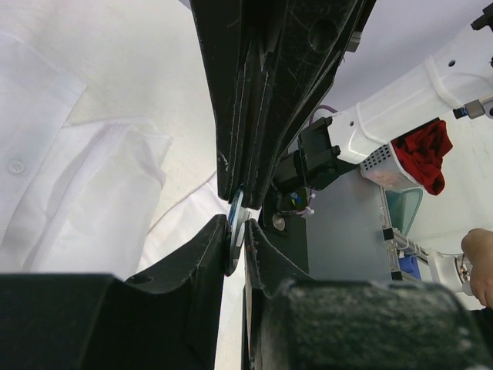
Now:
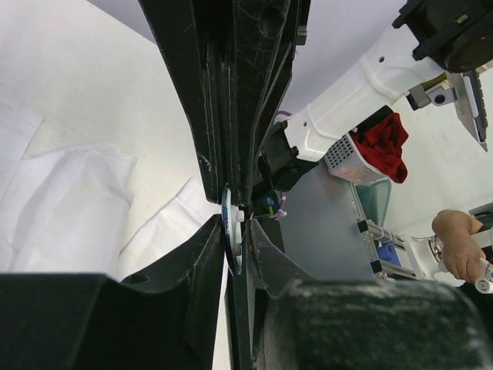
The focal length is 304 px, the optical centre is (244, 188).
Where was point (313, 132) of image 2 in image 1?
[360, 134]
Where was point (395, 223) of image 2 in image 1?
[418, 233]
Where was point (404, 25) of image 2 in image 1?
[486, 26]
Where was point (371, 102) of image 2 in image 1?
[430, 108]
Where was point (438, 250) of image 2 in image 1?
[464, 269]
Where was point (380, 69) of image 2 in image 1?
[448, 74]
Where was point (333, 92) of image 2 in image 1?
[388, 93]
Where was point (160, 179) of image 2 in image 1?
[194, 161]
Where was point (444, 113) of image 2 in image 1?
[489, 127]
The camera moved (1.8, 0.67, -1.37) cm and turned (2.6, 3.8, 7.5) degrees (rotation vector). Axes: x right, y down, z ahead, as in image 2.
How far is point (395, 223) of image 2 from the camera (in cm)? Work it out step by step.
In image 1: (418, 233)
Lens distortion: small
Corrected for the turn = (418, 233) rotated by (-2.6, -3.8, -7.5) degrees = (398, 224)
Shift in x = 398 − 395 = 3 px, too small to triangulate
Depth by eye ≈ 214.7 cm
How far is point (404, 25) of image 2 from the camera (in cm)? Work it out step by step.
In image 1: (486, 26)
Lens distortion: small
Corrected for the turn = (486, 26) rotated by (-2.6, -3.8, -7.5) degrees = (429, 24)
Shift in x = 429 − 404 = 25 px
Pixels from centre = 429 − 244 = 185 px
Depth = (focal length × move right − pixels from centre × move ahead) / shift = (304 × 1.8 − 185 × (-1.37)) / 25 = (547.2 − (-253.45)) / 25 = 800.65 / 25 = 32.0 cm
